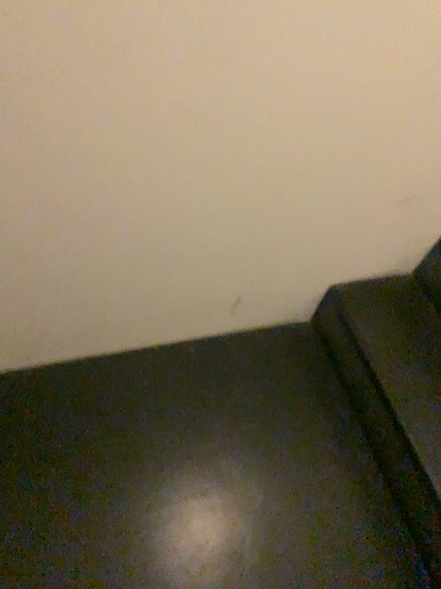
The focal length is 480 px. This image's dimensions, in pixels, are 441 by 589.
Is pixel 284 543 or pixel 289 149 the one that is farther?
pixel 284 543

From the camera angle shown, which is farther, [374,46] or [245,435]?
[245,435]

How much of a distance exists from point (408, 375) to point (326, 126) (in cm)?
66

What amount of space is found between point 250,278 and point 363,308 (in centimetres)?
35

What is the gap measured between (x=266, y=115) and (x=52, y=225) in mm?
421

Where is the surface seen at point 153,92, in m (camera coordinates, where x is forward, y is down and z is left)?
(0.71, -0.29, 0.10)

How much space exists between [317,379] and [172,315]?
0.46 metres

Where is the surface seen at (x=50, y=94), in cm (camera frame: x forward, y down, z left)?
(67, -27, 23)

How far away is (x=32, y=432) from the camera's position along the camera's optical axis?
1.14m

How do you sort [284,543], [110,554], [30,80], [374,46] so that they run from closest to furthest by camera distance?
[30,80]
[374,46]
[110,554]
[284,543]

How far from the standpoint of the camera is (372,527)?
1138mm

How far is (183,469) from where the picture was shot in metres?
1.15

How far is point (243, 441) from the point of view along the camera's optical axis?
3.99ft

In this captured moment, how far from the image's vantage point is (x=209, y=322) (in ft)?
4.30

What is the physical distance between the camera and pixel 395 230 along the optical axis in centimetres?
119

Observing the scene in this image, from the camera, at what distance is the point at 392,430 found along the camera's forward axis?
1.15m

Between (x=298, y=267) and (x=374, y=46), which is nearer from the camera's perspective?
(x=374, y=46)

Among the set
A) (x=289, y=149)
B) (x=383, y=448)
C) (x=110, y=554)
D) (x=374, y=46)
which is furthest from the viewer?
(x=383, y=448)

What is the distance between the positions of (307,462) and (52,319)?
28.1 inches

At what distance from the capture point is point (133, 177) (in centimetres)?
83

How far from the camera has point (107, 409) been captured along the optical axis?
1.21 m

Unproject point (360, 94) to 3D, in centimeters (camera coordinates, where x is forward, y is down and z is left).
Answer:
(82, -33, -24)

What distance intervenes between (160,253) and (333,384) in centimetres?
66
